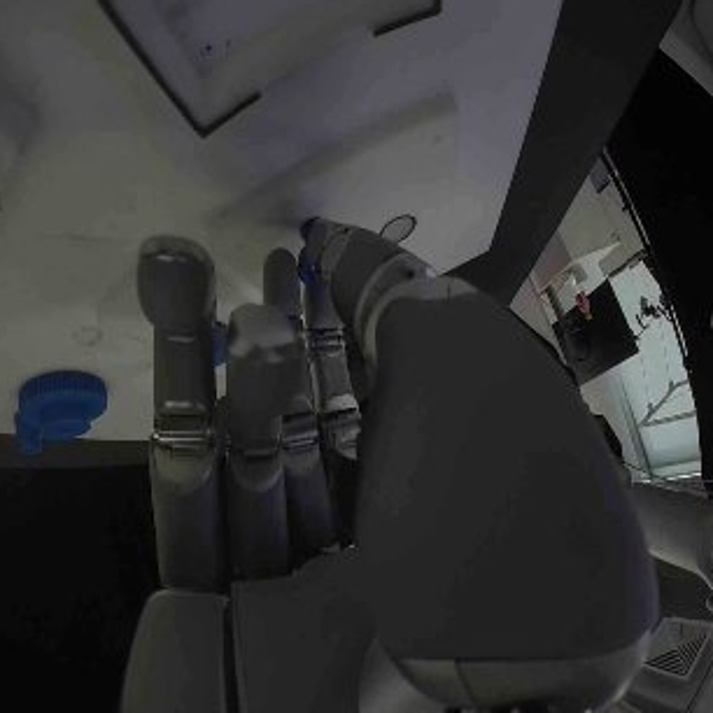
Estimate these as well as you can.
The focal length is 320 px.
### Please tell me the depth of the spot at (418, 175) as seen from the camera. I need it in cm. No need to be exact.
13

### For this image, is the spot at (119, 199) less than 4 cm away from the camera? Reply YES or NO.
NO.

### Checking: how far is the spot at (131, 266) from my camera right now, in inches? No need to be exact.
5

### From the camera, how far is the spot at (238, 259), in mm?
140

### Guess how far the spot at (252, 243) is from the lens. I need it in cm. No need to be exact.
13

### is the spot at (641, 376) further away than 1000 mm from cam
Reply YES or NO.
YES.

